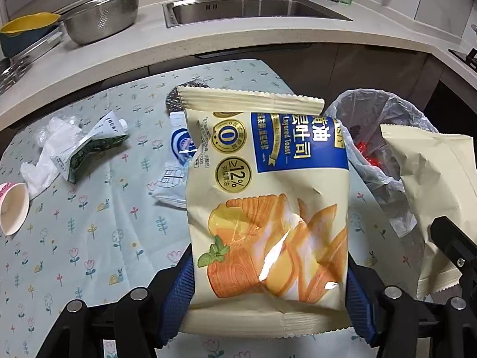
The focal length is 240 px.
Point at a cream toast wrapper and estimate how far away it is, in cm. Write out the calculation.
Pixel: (267, 182)
Opposite edges: (187, 211), (348, 215)
Span in the image = √((348 - 187)² + (215 - 211)²) = 161 px
Real span ≈ 6.7 cm
Distance from the camera = focal length · real span / span in the image = 240 · 6.7 / 161 = 10.0 cm
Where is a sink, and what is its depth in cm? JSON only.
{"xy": [256, 11], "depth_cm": 80.4}
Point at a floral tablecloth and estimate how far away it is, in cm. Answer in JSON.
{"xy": [88, 241], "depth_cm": 22.5}
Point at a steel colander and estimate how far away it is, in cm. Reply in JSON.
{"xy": [104, 18], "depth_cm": 41.4}
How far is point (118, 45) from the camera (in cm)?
41.6
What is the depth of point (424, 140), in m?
0.163
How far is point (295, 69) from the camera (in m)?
0.601
